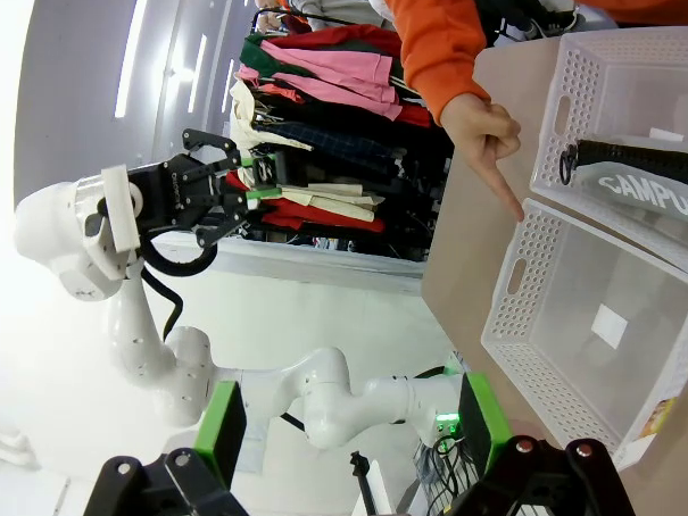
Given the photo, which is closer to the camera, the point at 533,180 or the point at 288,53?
the point at 533,180

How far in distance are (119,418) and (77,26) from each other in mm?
2351

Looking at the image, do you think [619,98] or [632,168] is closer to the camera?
[632,168]

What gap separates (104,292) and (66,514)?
270.6 cm

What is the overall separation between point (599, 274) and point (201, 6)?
470.8 cm

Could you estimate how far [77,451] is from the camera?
2015 mm

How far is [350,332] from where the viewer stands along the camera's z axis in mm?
2000

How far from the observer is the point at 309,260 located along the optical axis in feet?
6.657

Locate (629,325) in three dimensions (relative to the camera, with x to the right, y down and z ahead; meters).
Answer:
(0.312, 0.072, 0.371)

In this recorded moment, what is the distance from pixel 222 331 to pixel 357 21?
2.189 meters

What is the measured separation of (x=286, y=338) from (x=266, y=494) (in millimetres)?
1122

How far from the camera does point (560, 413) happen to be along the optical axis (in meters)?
0.399

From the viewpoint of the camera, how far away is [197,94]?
14.197 feet

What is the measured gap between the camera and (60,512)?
1.911m

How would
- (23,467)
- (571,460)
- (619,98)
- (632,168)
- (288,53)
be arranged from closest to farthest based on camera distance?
(571,460)
(632,168)
(619,98)
(288,53)
(23,467)

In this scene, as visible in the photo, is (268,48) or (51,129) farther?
(51,129)

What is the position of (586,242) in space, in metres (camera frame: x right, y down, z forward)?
(0.308, -0.021, 0.462)

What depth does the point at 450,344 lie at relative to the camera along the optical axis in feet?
7.024

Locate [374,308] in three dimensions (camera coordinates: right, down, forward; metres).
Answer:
(0.149, 0.244, 1.980)

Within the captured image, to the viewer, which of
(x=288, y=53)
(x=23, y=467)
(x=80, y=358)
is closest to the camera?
(x=288, y=53)

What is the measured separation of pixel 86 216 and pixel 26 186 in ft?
6.904

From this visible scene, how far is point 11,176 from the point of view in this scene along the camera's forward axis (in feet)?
5.174

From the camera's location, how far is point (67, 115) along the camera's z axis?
2.062 m
